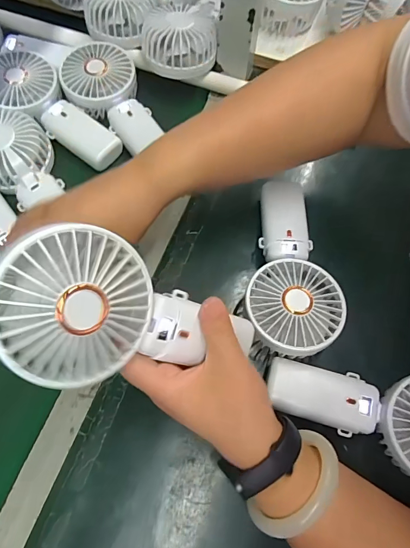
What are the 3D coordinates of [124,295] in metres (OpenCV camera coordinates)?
(-0.047, 0.014, 0.214)

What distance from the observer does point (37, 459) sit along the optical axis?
12.06 inches

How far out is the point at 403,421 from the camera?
29.7 cm

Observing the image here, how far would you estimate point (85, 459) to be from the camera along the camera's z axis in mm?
302

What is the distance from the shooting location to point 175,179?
0.293 meters

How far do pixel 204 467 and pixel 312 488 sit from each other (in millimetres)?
98

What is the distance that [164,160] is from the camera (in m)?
0.293

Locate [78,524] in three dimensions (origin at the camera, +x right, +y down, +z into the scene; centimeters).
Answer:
(-9.9, 19.6, 28.0)

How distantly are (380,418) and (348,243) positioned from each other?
27.8cm

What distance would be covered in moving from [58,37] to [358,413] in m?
0.549

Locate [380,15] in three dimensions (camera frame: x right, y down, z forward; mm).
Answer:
(192, -280, 432)

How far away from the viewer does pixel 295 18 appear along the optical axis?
48.8 cm

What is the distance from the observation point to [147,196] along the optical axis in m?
0.290

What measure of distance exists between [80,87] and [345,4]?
32.0cm

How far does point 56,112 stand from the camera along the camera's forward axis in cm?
43.5

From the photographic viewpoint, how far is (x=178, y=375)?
0.240 metres
